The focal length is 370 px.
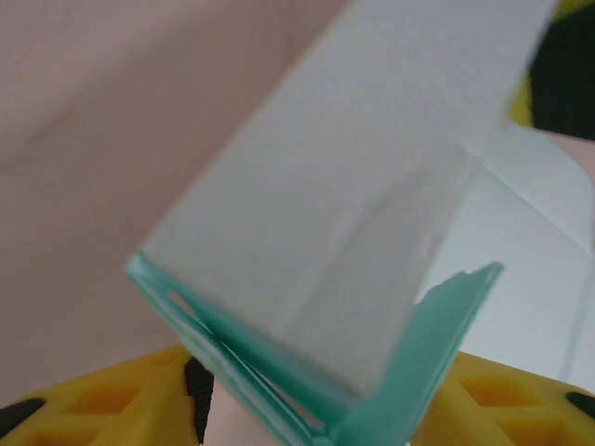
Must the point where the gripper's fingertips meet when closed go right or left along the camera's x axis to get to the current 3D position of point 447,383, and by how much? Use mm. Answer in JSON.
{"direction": "right", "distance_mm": 26}

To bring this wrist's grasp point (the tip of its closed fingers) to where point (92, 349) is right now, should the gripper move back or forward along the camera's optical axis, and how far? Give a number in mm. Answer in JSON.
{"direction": "forward", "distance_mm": 60}

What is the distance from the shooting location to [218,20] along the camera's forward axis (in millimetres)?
205

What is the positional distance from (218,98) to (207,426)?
0.159 meters

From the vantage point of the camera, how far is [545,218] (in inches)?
9.03

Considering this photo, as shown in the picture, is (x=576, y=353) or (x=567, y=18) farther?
(x=576, y=353)

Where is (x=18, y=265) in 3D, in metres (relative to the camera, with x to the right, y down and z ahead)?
(-0.119, 0.018, 0.154)

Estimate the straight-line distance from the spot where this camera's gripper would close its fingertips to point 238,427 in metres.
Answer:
0.091

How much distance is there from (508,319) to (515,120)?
123 millimetres

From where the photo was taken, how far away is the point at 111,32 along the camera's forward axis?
188 millimetres

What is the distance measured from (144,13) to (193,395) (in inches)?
7.84

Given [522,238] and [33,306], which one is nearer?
[33,306]

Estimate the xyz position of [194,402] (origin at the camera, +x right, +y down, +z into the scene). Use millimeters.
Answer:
(-23, 40, 80)

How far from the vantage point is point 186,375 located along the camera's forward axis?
75 millimetres

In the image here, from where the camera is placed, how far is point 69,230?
162mm

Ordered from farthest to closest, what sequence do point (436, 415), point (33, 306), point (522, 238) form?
1. point (522, 238)
2. point (33, 306)
3. point (436, 415)

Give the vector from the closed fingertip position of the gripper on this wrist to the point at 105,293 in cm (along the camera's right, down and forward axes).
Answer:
(-8.6, -0.4, 6.6)

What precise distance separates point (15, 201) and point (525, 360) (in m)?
0.270

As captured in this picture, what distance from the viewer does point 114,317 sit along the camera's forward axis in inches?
6.24

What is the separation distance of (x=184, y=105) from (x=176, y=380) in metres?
0.154

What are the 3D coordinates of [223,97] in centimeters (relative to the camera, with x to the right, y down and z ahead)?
(-4.0, -6.7, 19.5)

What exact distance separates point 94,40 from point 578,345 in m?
0.318

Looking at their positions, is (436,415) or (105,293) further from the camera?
(105,293)

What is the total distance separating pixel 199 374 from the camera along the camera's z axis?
3.28 inches

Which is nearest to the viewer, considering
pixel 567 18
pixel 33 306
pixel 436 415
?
pixel 436 415

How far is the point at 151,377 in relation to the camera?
7.1cm

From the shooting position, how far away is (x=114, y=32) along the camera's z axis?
0.619ft
